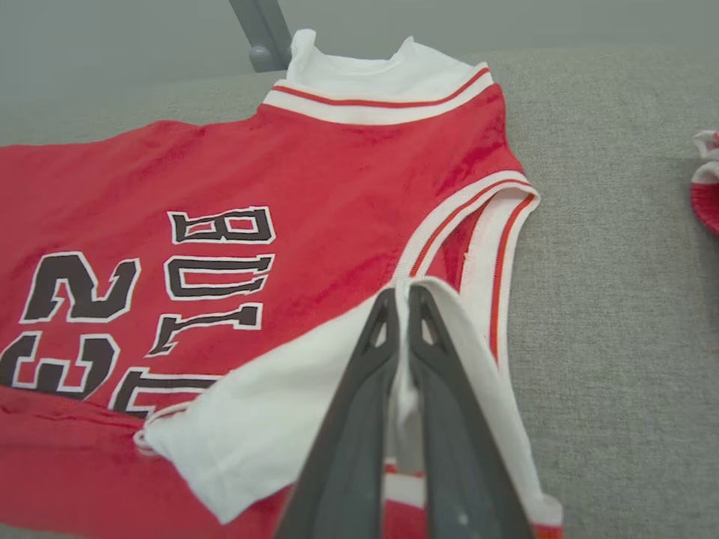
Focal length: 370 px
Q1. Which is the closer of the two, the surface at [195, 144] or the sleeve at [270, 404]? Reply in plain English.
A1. Going with the sleeve at [270, 404].

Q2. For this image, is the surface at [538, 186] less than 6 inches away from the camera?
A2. no

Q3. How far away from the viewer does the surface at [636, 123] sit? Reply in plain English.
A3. About 8.0 inches.

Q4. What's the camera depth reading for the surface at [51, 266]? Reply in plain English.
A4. 9.1 inches.

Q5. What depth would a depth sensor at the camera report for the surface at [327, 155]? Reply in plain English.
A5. The camera is 8.8 inches from the surface at [327, 155].

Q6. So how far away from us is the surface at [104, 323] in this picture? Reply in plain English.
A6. 7.9 inches or so.

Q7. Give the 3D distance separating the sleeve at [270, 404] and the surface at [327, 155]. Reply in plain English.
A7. approx 6.0 inches

